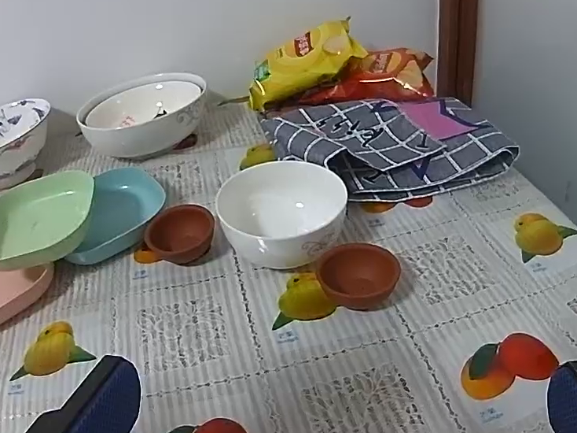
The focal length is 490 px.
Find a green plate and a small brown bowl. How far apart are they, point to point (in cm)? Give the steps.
Green plate: at (35, 222), depth ≈ 46.2 cm
Small brown bowl: at (358, 275), depth ≈ 43.2 cm
Offset in the image plane ≈ 36.0 cm
Depth offset = 46.2 − 43.2 = 3.0 cm
Total distance = √(offset in the image plane² + depth offset²) = √(36.0² + 3.0²) = 36.1 cm
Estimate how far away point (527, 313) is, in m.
0.399
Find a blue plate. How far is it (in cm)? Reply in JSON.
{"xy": [127, 201], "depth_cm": 53.8}
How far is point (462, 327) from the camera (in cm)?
39.1
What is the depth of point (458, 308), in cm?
40.7
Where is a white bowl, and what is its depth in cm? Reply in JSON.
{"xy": [280, 211], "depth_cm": 48.8}
